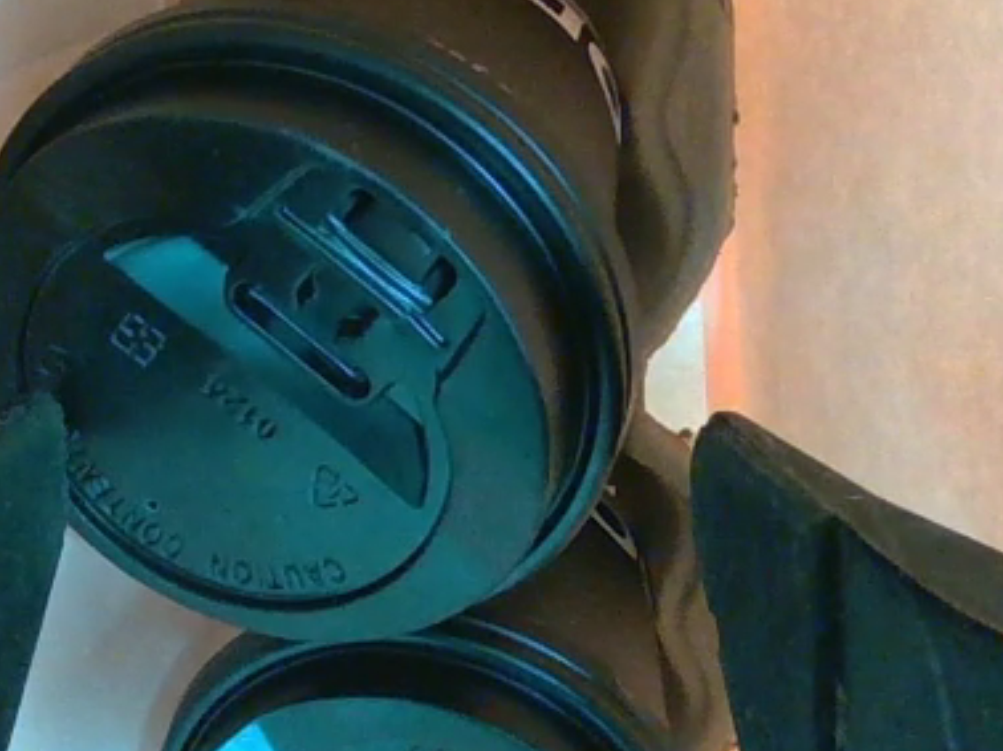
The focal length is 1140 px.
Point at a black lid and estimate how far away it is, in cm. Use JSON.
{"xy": [295, 264], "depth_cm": 13.4}
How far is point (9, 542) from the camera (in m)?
0.129
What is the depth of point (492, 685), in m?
0.174
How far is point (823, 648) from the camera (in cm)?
9.9
